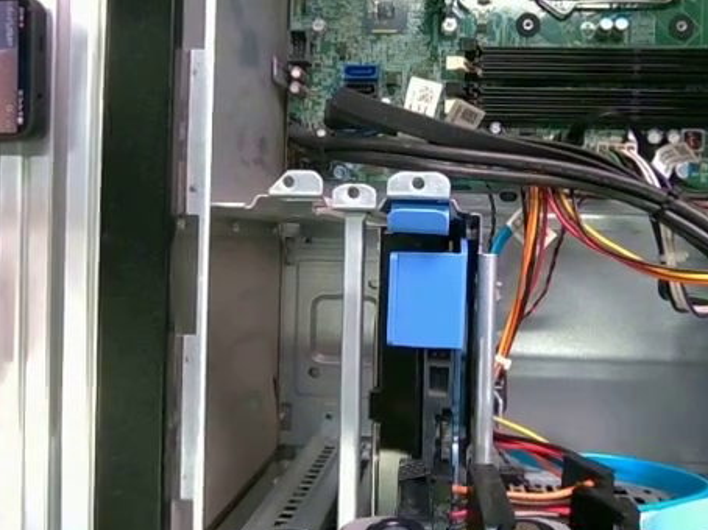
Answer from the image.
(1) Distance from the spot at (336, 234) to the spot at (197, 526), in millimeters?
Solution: 183
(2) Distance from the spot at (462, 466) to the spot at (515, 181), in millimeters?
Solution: 112
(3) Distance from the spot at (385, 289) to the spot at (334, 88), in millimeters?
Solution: 173
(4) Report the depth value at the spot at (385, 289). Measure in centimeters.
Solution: 17.1
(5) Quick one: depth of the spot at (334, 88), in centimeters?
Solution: 31.3
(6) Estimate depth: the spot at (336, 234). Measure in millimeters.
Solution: 329
